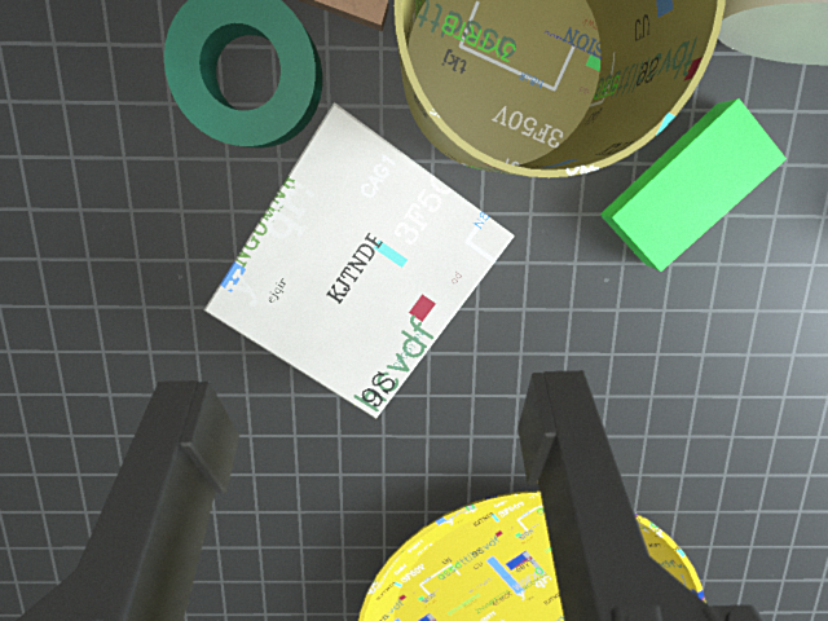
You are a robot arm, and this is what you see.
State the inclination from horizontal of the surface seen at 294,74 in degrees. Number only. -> 0
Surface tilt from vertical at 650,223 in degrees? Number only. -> 90
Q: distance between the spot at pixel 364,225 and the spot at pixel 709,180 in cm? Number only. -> 15.0
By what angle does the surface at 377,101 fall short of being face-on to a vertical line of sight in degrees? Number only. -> 0
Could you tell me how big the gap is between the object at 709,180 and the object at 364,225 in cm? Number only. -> 4.7
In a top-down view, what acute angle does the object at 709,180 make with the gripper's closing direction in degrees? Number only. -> 44
